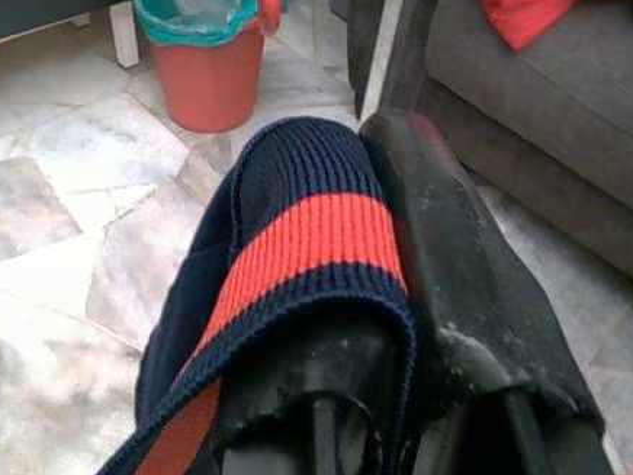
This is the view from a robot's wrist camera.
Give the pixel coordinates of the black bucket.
black bucket not visible
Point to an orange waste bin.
x=206, y=45
